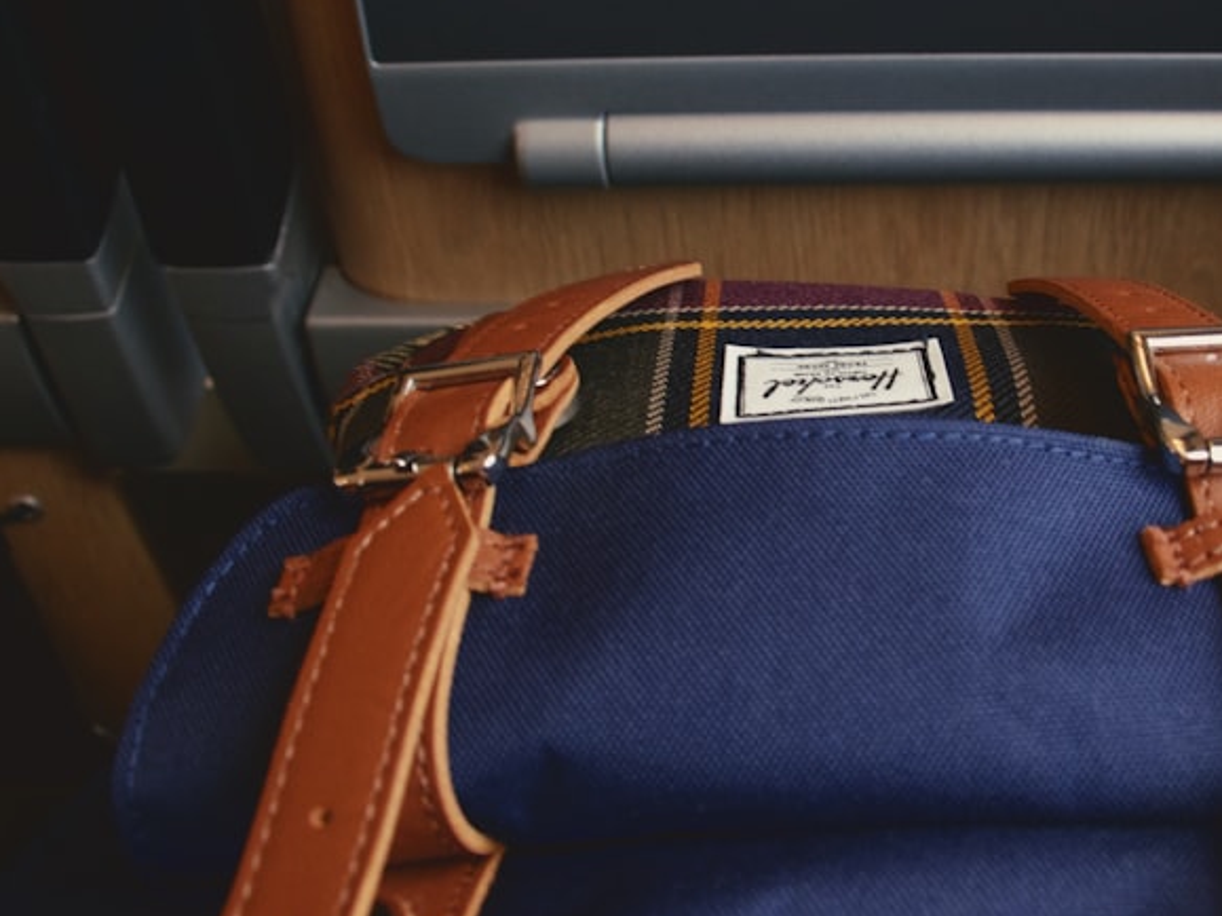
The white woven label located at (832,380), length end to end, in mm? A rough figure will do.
50 millimetres
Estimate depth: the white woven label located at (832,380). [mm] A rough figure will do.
407 millimetres
